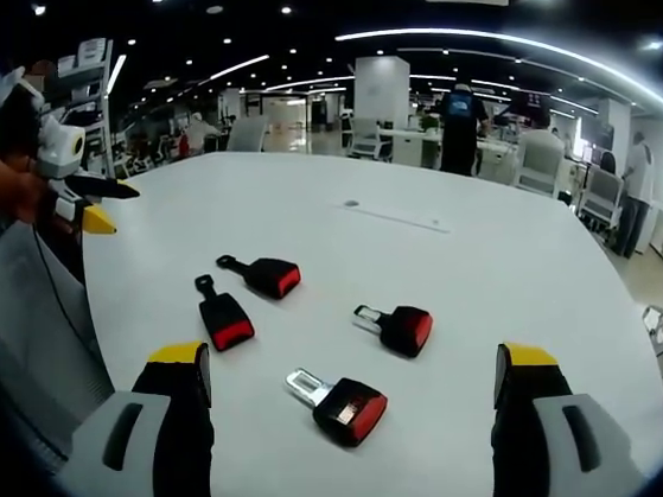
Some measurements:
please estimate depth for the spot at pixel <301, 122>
That's 5630 millimetres.

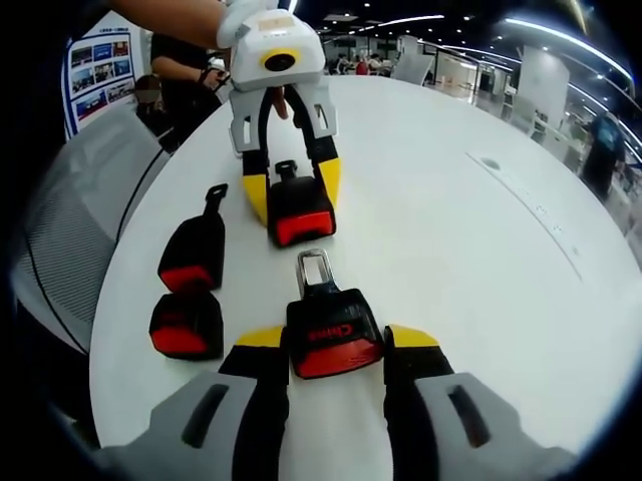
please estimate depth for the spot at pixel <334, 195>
That's 192 millimetres.

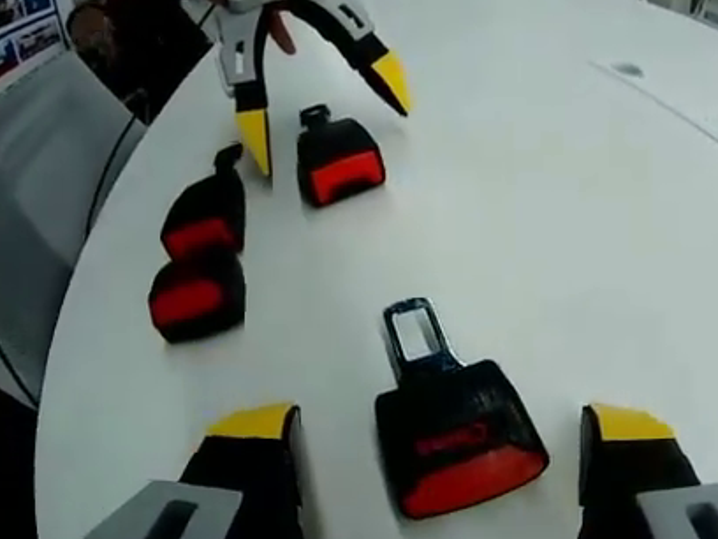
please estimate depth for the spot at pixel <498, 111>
That's 271 millimetres.

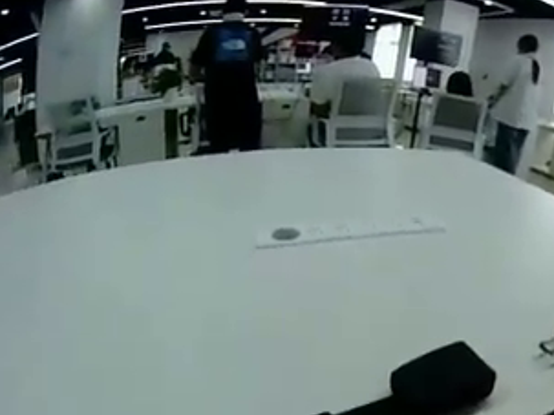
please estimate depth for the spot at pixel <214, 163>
That's 1001 millimetres.

